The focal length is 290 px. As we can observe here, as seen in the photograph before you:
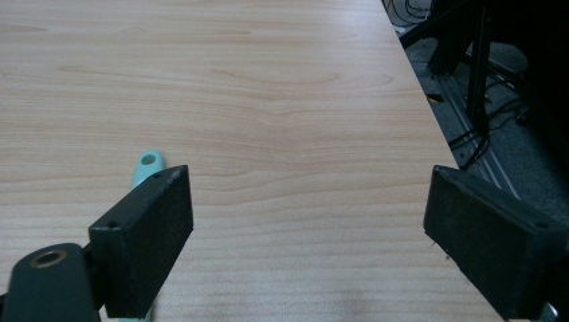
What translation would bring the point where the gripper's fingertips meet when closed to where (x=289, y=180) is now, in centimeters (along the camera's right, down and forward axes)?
(-0.6, 0.5, 5.6)

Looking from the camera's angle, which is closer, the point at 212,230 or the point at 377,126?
the point at 212,230

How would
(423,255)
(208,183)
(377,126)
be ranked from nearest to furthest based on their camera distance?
(423,255), (208,183), (377,126)

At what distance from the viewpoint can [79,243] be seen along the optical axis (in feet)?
0.461

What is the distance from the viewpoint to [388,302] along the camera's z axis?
131mm

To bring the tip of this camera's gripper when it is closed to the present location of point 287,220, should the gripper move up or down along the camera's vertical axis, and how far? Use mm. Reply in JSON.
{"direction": "down", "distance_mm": 25}

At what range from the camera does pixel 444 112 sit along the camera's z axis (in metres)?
1.015

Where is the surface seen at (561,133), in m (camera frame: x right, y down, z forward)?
(0.779, -0.076, 0.814)

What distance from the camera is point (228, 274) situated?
13.5 centimetres

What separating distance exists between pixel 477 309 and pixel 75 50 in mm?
320

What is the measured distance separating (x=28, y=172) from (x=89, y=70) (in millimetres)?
95

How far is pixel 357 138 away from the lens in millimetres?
190

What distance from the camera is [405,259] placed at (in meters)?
0.143

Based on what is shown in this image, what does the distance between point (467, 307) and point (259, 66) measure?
0.664 feet

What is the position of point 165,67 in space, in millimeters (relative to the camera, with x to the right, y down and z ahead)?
(-92, -73, 227)

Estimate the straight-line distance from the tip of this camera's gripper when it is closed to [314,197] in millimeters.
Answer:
52

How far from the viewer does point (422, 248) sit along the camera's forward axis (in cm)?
14.7

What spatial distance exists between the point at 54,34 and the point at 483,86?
3.628ft

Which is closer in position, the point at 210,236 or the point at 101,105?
the point at 210,236

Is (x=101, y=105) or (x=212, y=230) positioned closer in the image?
(x=212, y=230)

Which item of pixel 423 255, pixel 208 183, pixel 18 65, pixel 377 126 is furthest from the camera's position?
pixel 18 65

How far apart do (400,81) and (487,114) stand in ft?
3.248

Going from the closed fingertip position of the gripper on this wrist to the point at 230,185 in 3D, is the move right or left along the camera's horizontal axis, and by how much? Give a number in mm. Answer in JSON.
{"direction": "left", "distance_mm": 39}

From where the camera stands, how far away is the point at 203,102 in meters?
0.204

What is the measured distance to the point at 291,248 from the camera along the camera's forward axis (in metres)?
0.144

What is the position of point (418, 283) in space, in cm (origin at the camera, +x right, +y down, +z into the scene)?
(6.3, 5.8, 13.6)

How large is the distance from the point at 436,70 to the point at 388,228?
3.909 feet
